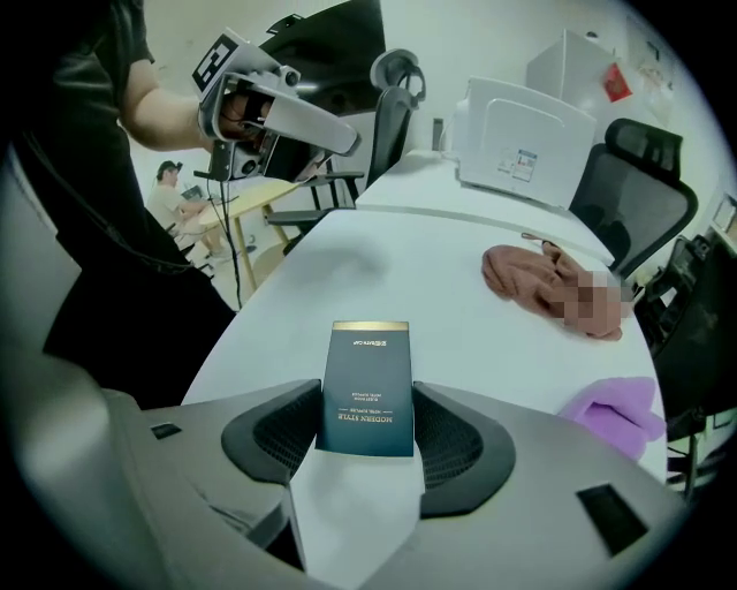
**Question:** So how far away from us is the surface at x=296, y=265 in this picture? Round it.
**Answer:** Close to 27 centimeters.

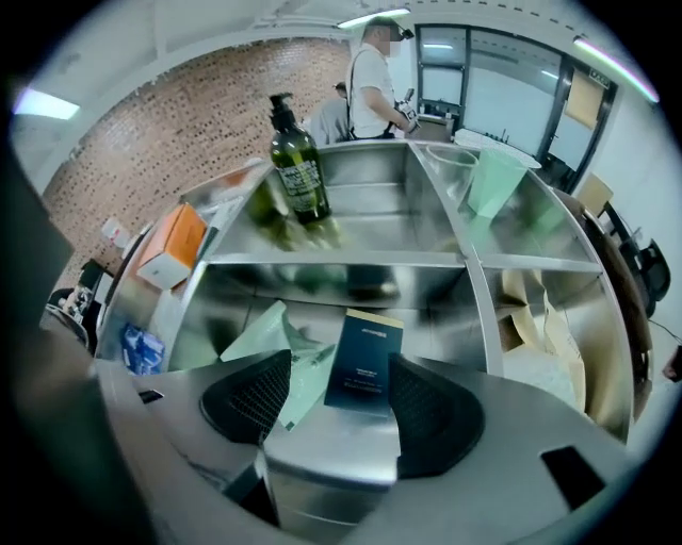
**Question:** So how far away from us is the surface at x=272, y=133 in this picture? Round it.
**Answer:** Close to 268 centimeters.

